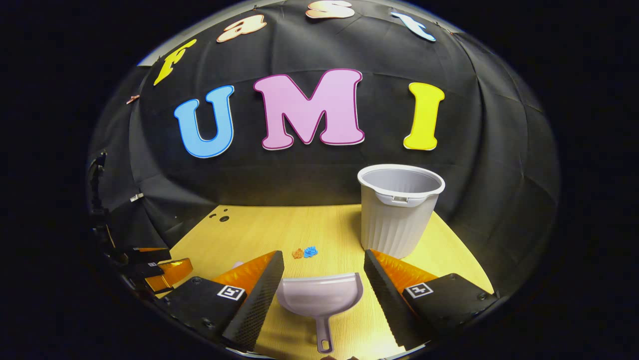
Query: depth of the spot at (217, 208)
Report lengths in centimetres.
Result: approx. 72.1 centimetres
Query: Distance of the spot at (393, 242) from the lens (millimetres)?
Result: approx. 333 millimetres
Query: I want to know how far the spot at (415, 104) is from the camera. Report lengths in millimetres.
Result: approx. 437 millimetres
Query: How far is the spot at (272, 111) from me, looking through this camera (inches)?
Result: approx. 19.0 inches
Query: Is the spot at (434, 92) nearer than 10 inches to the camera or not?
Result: no
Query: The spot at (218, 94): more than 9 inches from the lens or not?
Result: yes
